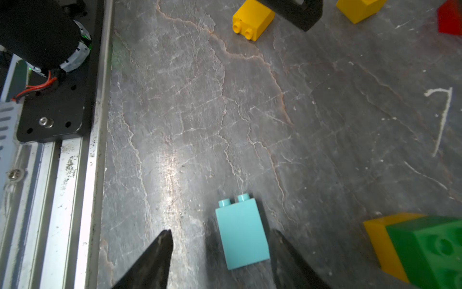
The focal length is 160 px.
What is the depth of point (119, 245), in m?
0.136
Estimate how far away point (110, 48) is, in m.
0.198
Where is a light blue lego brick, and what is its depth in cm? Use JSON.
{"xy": [244, 242], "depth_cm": 11.6}
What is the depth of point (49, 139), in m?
0.159
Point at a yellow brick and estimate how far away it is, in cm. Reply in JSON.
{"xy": [254, 16], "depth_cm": 17.2}
